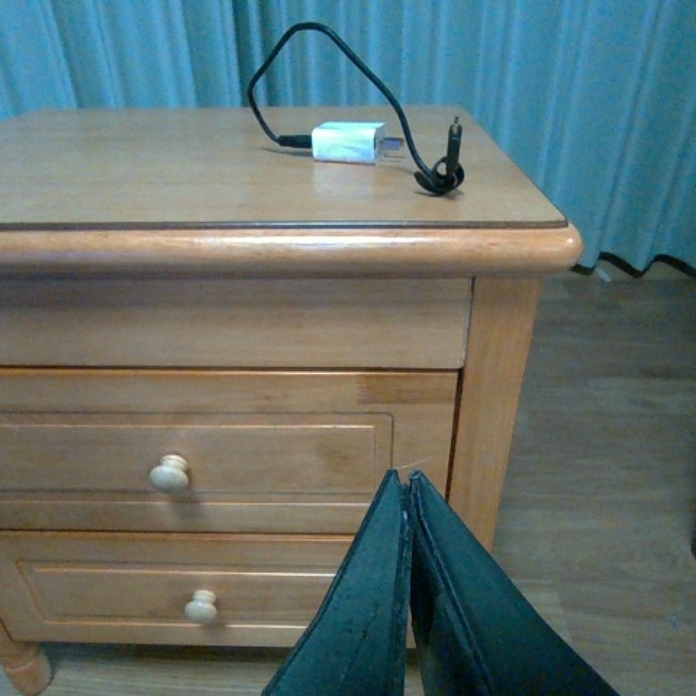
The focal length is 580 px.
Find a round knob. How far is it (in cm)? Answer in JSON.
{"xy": [170, 477], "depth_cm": 36.3}
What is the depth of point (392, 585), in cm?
7.1
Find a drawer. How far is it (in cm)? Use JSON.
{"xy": [15, 448], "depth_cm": 37.7}
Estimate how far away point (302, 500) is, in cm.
40.0
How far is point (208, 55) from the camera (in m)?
1.072
